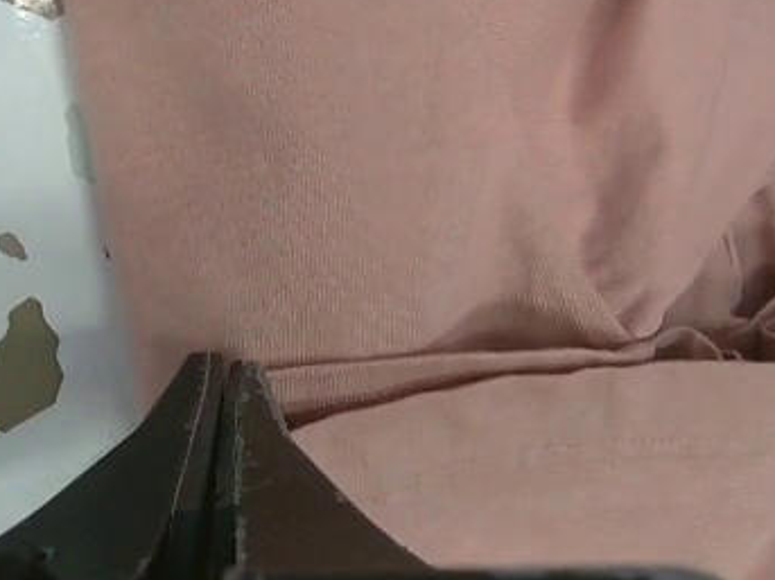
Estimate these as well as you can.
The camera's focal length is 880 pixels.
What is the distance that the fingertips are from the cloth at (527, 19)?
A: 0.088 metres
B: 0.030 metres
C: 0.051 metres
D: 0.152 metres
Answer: A
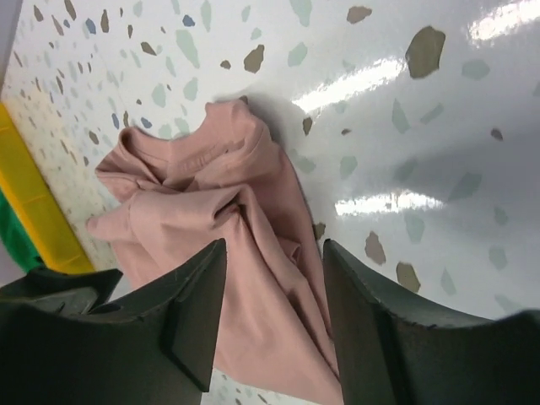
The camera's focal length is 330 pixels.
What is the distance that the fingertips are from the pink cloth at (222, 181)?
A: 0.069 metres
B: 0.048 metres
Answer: A
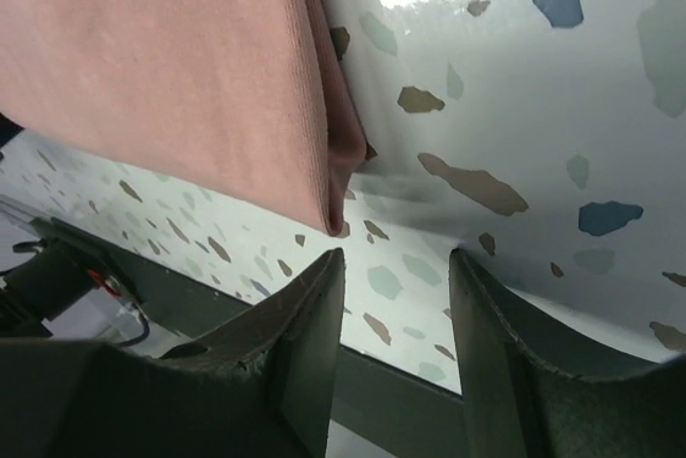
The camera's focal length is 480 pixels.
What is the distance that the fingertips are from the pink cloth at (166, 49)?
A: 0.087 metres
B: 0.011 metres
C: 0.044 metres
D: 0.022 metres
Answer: A
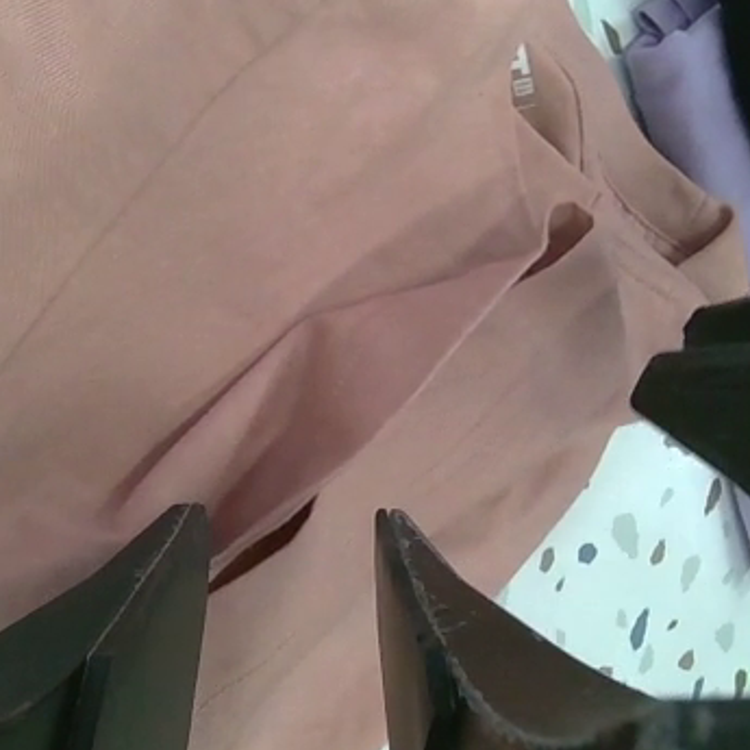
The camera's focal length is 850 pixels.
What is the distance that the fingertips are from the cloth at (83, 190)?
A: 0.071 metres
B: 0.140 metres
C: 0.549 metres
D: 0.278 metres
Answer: A
